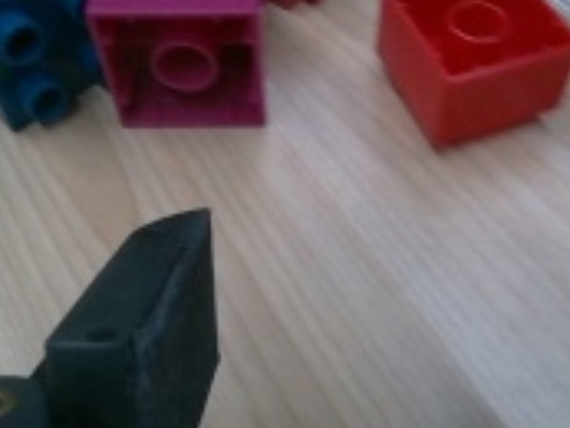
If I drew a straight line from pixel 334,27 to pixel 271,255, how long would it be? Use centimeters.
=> approximately 6.7 centimeters
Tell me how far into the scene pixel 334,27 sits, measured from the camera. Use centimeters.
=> approximately 17.6 centimeters
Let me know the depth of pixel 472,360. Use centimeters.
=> approximately 12.6 centimeters
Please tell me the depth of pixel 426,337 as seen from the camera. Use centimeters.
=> approximately 12.8 centimeters
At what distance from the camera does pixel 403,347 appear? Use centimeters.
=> approximately 12.7 centimeters
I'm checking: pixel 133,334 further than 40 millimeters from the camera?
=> yes
